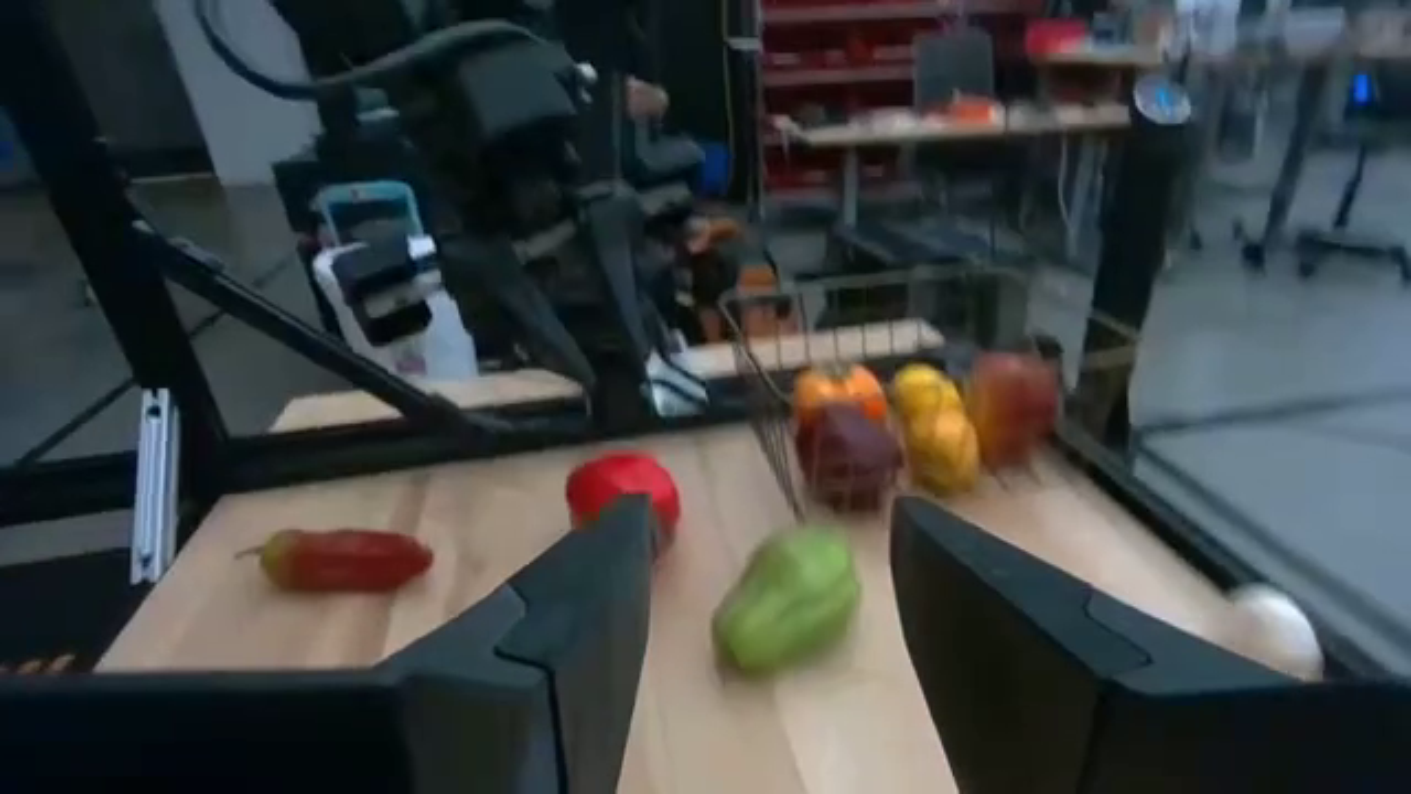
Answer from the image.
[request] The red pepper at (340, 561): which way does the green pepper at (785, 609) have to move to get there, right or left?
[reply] Left
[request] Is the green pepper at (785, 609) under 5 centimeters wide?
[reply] No
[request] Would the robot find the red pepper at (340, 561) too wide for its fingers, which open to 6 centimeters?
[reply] No
